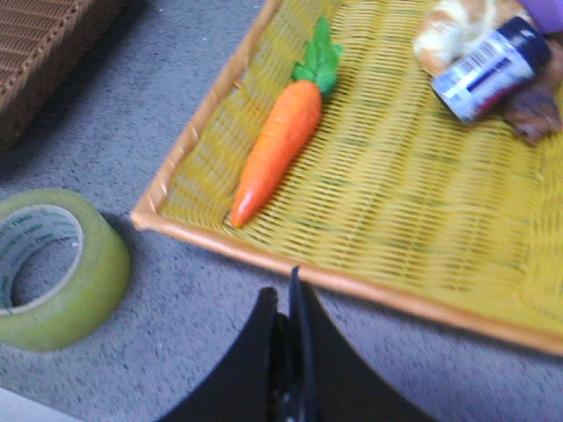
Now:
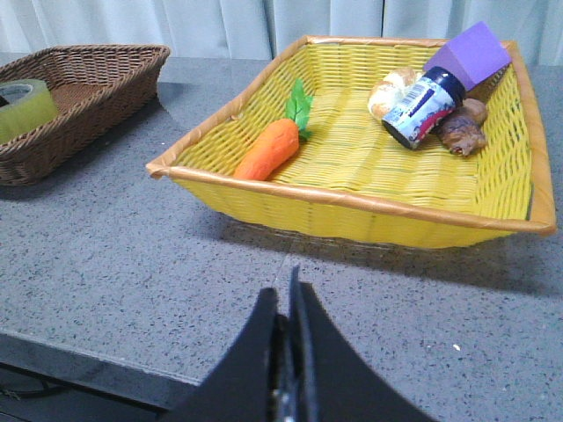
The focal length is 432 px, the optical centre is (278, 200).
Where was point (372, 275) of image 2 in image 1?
[401, 331]
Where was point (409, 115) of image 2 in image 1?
[468, 88]
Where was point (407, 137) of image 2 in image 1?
[461, 116]
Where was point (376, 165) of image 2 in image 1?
[415, 148]
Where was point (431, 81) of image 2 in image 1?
[506, 42]
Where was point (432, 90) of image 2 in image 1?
[505, 59]
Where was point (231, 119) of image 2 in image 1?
[235, 87]
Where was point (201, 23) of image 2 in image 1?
out of view
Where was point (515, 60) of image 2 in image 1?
out of view
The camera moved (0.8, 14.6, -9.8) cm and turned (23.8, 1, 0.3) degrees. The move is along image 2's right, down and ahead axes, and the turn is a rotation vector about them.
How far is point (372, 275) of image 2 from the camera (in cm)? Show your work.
Same point in image 1: (401, 331)
Lens distortion: small
With the camera's turn undone = (401, 331) rotated by (-23.8, -1, -0.3) degrees = (425, 569)
Parallax in y = 569 - 275 = 294 px
Pixels from centre = 569 - 200 = 369 px
Depth = (focal length * move down - pixels from centre * move ahead) / parallax = (432 * 14.6 - 369 * (-9.8)) / 294 = (6307.2 - (-3616.2)) / 294 = 9923.4 / 294 = 33.8 cm
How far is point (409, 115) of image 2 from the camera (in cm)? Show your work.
Same point in image 1: (468, 88)
Lens distortion: small
With the camera's turn undone = (468, 88) rotated by (-23.8, -1, -0.3) degrees = (455, 270)
Parallax in y = 270 - 115 = 155 px
Pixels from centre = 270 - 200 = 70 px
Depth = (focal length * move down - pixels from centre * move ahead) / parallax = (432 * 14.6 - 70 * (-9.8)) / 155 = (6307.2 - (-686)) / 155 = 6993.2 / 155 = 45.1 cm
